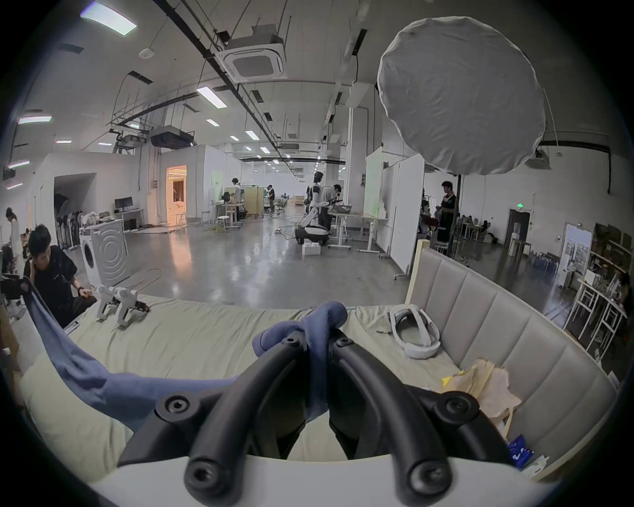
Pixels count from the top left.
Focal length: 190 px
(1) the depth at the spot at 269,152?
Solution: ~639.1 cm
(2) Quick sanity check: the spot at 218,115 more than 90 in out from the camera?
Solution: yes
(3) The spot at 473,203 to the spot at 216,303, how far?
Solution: ~783.2 cm
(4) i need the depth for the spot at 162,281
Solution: ~197.5 cm
